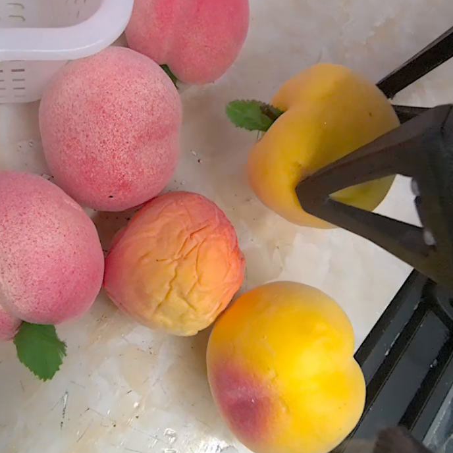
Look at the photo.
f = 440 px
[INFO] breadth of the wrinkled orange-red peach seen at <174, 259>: 6.2 centimetres
